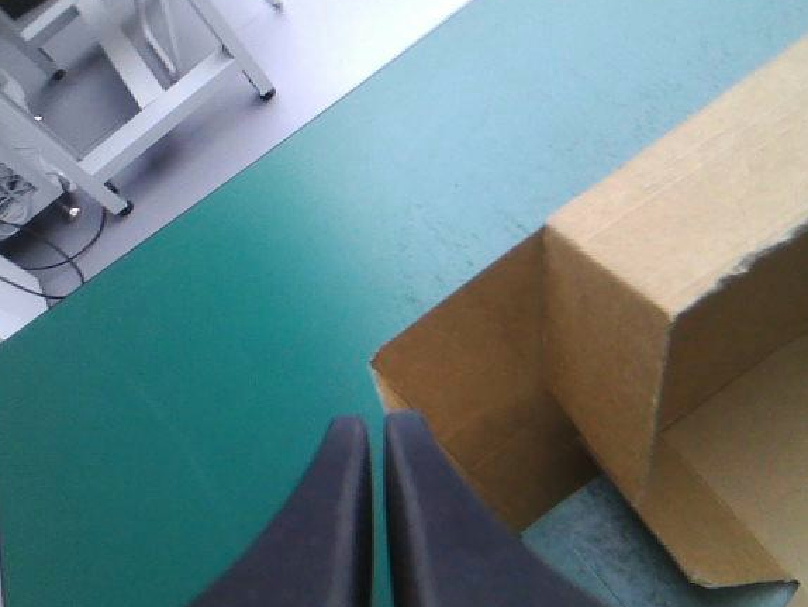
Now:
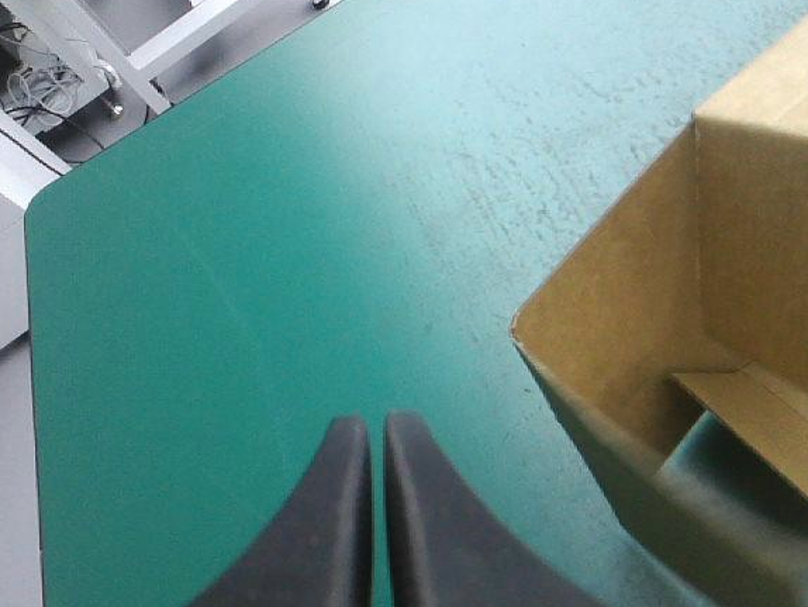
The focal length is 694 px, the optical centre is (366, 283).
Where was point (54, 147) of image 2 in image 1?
[11, 255]
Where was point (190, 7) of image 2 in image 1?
[138, 110]
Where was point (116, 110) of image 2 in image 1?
[72, 212]
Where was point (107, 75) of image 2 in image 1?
[61, 180]
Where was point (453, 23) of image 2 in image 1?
[391, 162]
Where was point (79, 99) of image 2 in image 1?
[34, 205]
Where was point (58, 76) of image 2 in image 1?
[11, 186]
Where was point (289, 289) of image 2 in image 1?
[256, 443]
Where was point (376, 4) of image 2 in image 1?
[317, 144]
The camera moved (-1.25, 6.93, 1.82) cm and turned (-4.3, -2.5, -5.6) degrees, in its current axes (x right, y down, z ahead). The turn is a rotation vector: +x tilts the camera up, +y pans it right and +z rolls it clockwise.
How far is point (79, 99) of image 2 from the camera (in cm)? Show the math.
Same point in image 1: (34, 205)
Lens distortion: small
Corrected for the turn = (34, 205) rotated by (4.3, 2.5, 5.6) degrees = (78, 123)
Disparity in y = 123 − 99 = 24 px
Pixels from centre = 123 − 283 = -160 px
Depth = (focal length × move down − pixels from centre × move ahead) ÷ disparity = (694 × 6.93 − (-160) × 1.82) ÷ 24 = (4809.42 − (-291.2)) ÷ 24 = 5100.62 ÷ 24 = 212.5 cm
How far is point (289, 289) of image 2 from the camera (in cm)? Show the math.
Same point in image 1: (256, 443)
Lens distortion: small
Corrected for the turn = (256, 443) rotated by (4.3, 2.5, 5.6) degrees = (276, 378)
Disparity in y = 378 − 289 = 89 px
Pixels from centre = 378 − 283 = 95 px
Depth = (focal length × move down − pixels from centre × move ahead) ÷ disparity = (694 × 6.93 − 95 × 1.82) ÷ 89 = (4809.42 − 172.9) ÷ 89 = 4636.52 ÷ 89 = 52.1 cm
